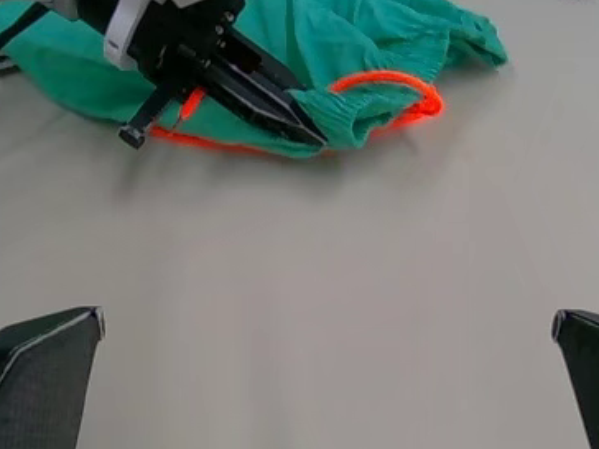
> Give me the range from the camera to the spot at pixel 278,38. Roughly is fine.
41 centimetres.
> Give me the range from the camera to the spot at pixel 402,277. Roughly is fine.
29 centimetres.
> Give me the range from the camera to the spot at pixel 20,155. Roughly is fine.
37 centimetres.
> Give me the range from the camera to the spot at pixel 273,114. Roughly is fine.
32 centimetres.
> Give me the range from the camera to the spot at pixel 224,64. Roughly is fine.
32 centimetres.
